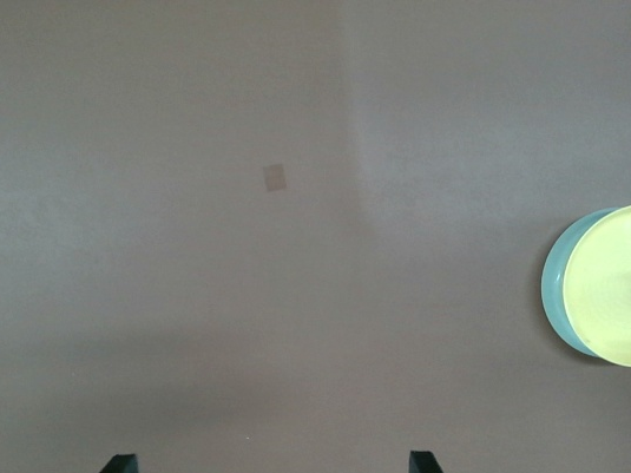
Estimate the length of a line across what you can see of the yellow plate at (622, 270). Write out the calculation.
True span ≈ 17.8 cm
Opposite edges: (620, 209), (620, 363)
Apparent span = 363 - 209 = 154 px
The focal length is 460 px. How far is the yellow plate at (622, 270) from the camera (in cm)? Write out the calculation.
Depth = focal length * true span / apparent span = 460 * 17.8 / 154 = 53.2 cm
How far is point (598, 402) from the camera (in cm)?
55.7
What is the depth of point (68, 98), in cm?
52.9
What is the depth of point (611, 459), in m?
0.563
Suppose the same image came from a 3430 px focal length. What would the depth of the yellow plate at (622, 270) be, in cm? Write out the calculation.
Depth = focal length * true span / apparent span = 3430 * 17.8 / 154 = 396.5 cm
